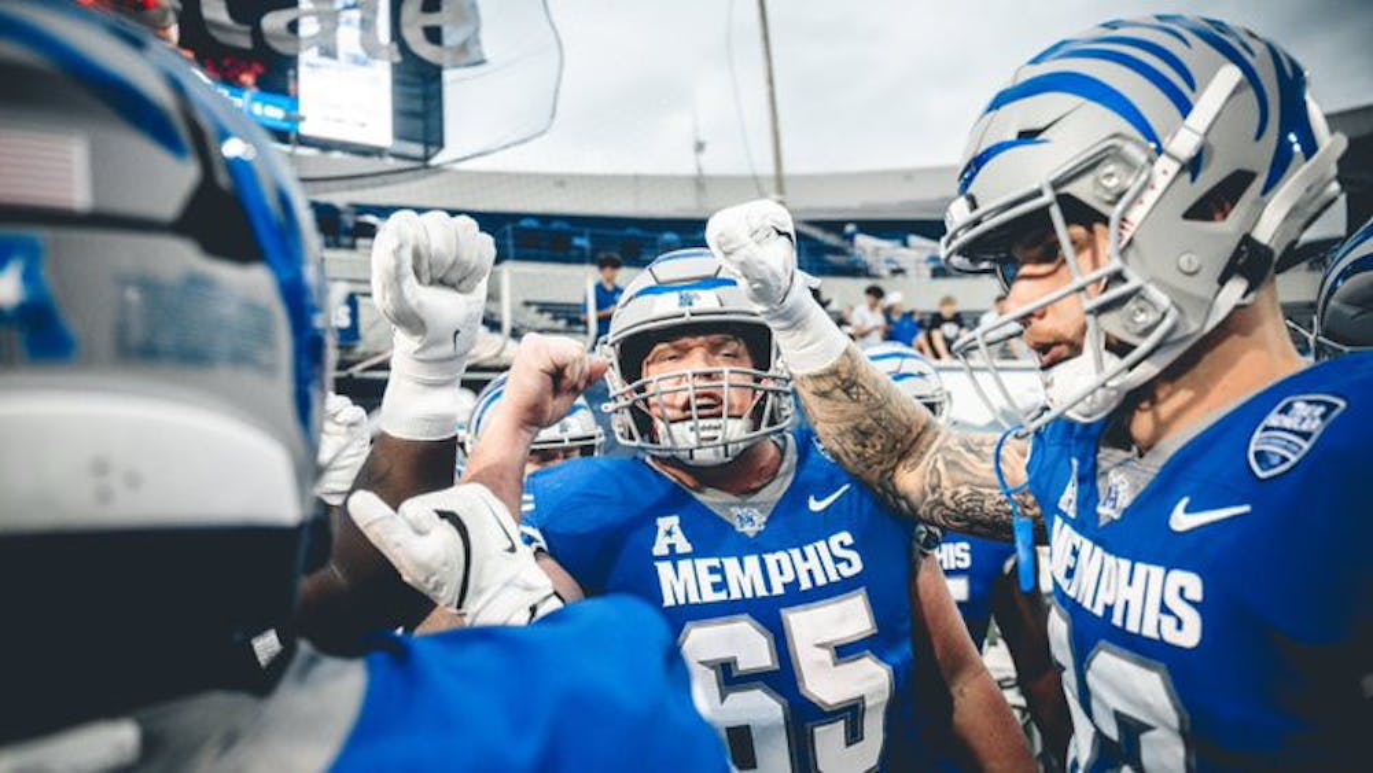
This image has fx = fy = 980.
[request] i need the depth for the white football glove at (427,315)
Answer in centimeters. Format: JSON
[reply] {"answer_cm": 80.6}
